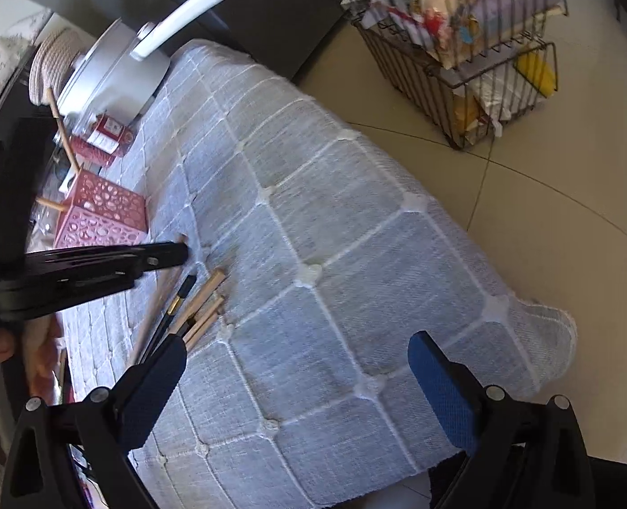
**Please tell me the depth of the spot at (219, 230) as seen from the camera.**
Roughly 0.212 meters.

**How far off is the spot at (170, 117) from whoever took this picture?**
Looks like 0.337 meters.

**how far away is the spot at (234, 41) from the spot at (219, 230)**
My estimate is 0.553 meters.

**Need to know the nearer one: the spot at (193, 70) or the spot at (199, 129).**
The spot at (199, 129) is closer to the camera.

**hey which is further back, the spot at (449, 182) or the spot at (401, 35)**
The spot at (449, 182) is deeper.

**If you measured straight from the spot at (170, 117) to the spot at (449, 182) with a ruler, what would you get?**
Straight line: 0.491 meters.

